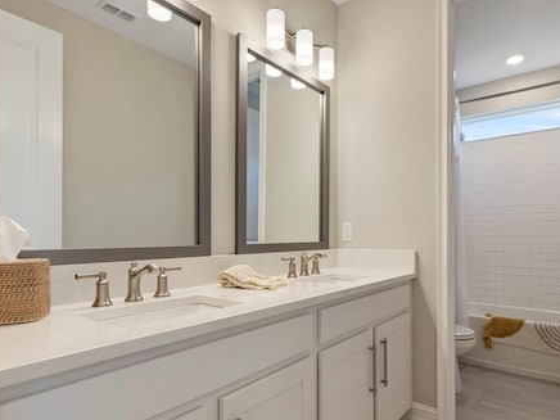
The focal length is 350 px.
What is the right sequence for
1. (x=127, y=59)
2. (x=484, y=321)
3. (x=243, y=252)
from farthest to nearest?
1. (x=484, y=321)
2. (x=243, y=252)
3. (x=127, y=59)

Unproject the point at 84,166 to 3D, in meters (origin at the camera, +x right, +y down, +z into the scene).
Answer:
(-0.65, -0.14, 1.28)

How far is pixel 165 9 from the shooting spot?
4.94 ft

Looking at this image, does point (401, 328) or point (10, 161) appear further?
point (401, 328)

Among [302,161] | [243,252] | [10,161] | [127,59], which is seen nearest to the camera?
[10,161]

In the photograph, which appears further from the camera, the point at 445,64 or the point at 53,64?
the point at 445,64

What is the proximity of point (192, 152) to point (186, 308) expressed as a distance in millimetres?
649

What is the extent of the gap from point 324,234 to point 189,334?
144cm

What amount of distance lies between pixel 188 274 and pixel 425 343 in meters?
1.34

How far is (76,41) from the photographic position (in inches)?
50.7

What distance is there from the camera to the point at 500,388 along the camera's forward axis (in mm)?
2273

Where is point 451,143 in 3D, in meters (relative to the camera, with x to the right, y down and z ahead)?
(0.94, -0.36, 1.86)

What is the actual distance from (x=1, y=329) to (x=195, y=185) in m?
0.81

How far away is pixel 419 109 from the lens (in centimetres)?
197

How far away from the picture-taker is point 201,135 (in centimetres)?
155

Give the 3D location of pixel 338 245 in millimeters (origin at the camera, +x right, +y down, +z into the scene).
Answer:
(391, 238, 2262)

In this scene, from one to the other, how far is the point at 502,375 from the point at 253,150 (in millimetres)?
2548

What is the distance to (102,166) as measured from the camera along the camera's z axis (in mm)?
1327

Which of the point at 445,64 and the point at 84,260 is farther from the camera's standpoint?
the point at 445,64

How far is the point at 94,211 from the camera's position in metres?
1.29

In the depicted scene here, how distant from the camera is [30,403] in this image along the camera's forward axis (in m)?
0.64

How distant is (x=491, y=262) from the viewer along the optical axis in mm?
3304

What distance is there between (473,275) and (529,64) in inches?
79.5
